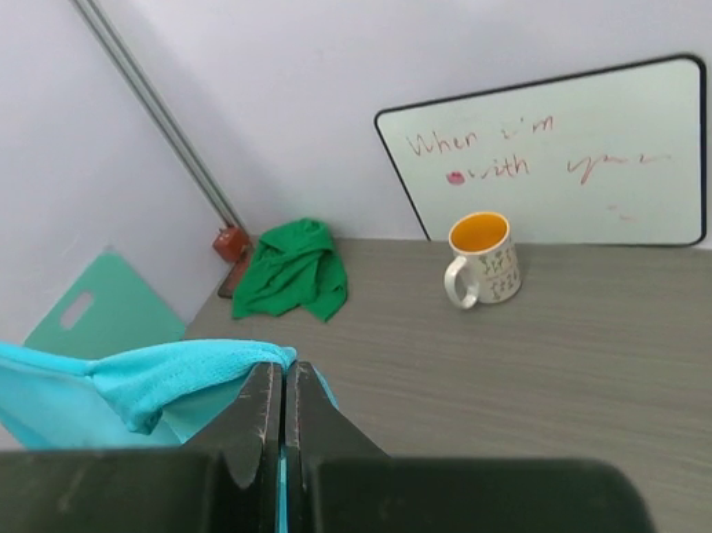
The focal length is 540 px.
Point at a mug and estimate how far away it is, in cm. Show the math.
Location: (485, 265)
Edges: (470, 215), (486, 302)
Size in pixels = √((486 - 470)² + (302 - 215)²) = 88 px
Actual size ≈ 13.5 cm
Distance = focal length × actual size / size in pixels = 540 × 13.5 / 88 = 82.8 cm
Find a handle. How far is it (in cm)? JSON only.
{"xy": [457, 265], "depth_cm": 77.7}
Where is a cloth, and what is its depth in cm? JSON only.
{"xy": [296, 269], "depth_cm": 101.6}
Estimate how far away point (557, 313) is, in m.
0.781
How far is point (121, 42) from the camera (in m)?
0.952
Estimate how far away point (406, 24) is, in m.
0.695
